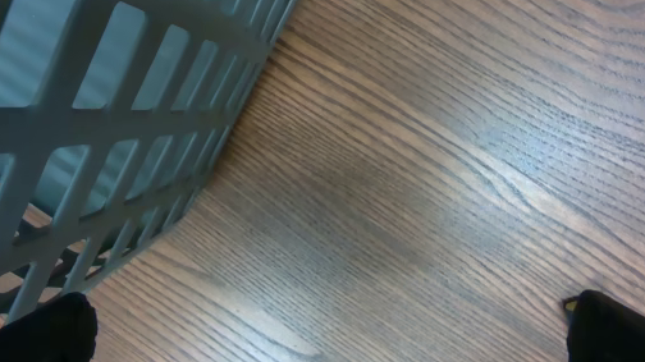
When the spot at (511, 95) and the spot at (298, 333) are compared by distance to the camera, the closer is the spot at (511, 95).
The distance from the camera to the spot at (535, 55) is 22.7 cm.
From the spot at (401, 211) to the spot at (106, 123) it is 17.8 cm.
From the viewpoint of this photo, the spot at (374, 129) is 24.7 cm away.
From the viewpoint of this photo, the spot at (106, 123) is 10.9 cm away.
